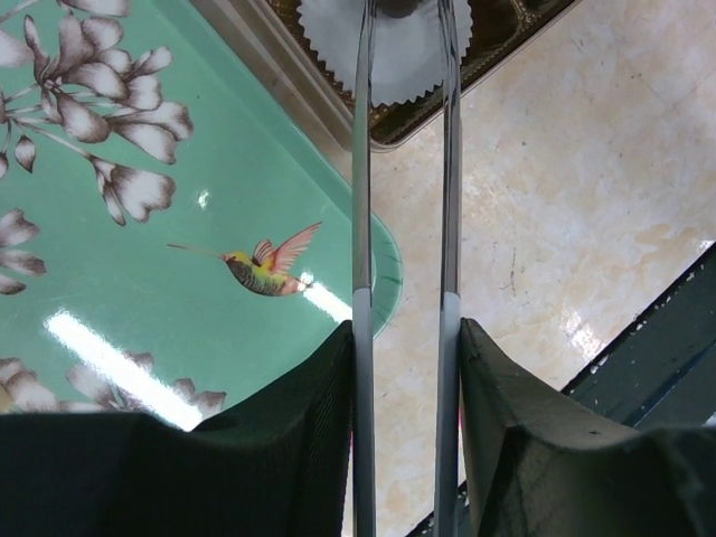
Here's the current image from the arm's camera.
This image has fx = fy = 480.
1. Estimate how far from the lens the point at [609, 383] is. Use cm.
33 cm from the camera.
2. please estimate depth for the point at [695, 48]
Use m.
Roughly 0.29 m.
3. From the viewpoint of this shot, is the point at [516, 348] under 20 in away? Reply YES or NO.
YES
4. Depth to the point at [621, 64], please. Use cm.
About 28 cm.
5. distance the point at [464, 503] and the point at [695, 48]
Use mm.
That's roughly 336 mm.
